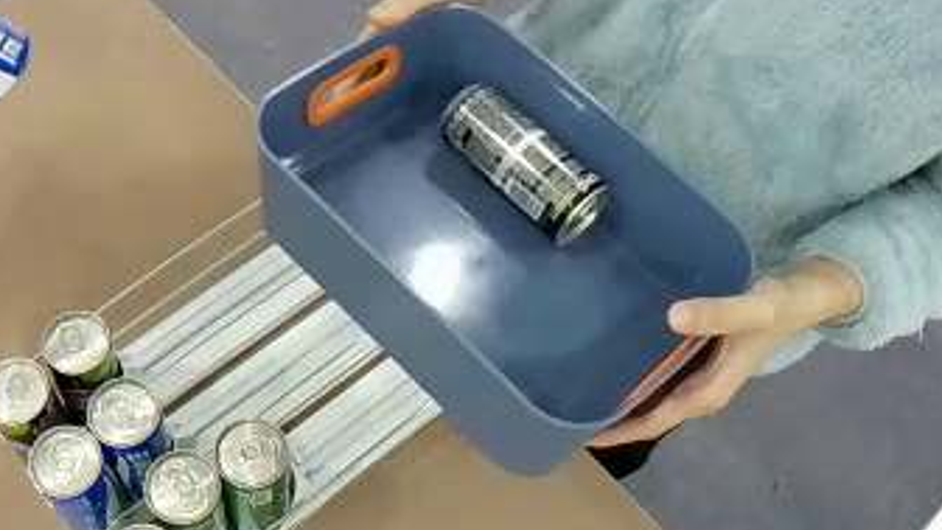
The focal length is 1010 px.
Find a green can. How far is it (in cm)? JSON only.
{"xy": [183, 489], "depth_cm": 65.2}
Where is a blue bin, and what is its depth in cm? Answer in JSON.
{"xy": [536, 340], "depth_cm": 64.8}
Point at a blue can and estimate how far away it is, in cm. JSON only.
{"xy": [127, 424], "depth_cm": 66.5}
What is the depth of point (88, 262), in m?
0.86
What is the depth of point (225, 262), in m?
0.89
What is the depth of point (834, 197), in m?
0.71
